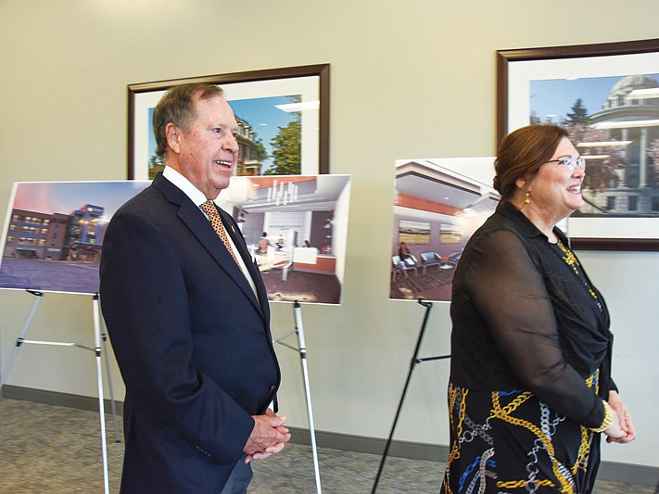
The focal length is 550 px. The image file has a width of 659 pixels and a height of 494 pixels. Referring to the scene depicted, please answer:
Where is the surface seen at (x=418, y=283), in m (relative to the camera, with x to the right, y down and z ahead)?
(0.45, 0.18, 2.78)

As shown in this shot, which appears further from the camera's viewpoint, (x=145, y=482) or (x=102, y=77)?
(x=102, y=77)

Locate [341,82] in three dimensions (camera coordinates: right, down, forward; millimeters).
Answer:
(77, -1048, 3525)

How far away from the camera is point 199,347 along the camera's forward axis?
4.13 feet

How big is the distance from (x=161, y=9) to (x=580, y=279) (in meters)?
3.62

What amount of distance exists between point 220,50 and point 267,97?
1.71 ft

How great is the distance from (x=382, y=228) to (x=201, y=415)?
7.91 feet

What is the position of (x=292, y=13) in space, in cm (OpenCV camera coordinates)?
(-24, -153, 364)

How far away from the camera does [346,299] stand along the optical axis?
11.7 ft

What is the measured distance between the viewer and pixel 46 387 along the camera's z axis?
448 cm

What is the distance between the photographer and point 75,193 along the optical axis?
3.40m

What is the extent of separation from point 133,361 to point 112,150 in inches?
133

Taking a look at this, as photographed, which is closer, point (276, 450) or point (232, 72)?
point (276, 450)

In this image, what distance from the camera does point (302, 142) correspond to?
142 inches

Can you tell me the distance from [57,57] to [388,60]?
8.70 ft

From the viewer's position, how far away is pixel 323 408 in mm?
3630

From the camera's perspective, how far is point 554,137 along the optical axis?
149cm

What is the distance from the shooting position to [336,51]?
353 cm

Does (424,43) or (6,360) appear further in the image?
(6,360)

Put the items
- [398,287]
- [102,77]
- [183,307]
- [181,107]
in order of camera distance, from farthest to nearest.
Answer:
[102,77] > [398,287] > [181,107] > [183,307]

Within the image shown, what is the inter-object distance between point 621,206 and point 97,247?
9.80ft

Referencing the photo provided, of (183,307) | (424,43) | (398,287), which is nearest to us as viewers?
(183,307)

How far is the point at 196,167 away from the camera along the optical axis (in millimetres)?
1390
